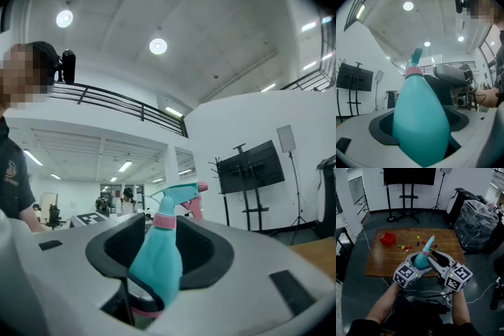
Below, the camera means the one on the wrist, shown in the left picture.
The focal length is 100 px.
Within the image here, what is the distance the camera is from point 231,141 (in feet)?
6.321

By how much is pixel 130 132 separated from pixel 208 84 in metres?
4.267

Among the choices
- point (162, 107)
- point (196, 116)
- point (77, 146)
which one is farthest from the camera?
point (162, 107)

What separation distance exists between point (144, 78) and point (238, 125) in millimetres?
3563

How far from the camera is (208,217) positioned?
214.3 centimetres

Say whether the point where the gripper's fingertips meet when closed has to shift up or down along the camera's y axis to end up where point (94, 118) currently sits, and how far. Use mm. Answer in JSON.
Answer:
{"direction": "up", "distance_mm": 977}

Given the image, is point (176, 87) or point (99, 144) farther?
point (176, 87)

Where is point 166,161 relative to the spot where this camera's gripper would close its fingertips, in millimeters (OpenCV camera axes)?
(-10, -223, 2355)

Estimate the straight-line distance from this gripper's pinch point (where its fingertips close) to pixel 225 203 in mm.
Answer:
2098

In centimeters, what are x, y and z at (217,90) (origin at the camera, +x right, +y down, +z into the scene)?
(235.5, -355.4, 367.9)

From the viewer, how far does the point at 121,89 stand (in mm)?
2389

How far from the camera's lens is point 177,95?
382.4 cm

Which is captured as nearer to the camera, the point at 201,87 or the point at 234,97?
the point at 234,97

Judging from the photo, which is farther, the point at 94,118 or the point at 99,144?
the point at 99,144

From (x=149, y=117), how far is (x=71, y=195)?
17.154 ft

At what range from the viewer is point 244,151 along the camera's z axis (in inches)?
61.11

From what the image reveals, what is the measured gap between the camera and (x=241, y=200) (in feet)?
5.222

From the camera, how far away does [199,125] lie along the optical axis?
104.36 inches

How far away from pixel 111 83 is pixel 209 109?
3.049 meters

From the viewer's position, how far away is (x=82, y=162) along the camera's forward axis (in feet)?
8.666

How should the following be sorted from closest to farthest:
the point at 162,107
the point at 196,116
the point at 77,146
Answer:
1. the point at 77,146
2. the point at 196,116
3. the point at 162,107

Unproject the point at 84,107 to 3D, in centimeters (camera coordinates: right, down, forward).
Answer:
(-157.6, -115.2, 133.8)

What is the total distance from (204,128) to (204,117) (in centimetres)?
34.0

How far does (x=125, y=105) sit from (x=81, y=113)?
3.798 feet

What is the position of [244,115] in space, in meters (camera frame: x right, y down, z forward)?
(1.649, -1.100, 1.699)

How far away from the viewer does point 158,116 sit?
2.775m

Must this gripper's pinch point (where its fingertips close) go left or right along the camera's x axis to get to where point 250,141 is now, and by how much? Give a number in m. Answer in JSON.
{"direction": "right", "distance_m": 1.633}
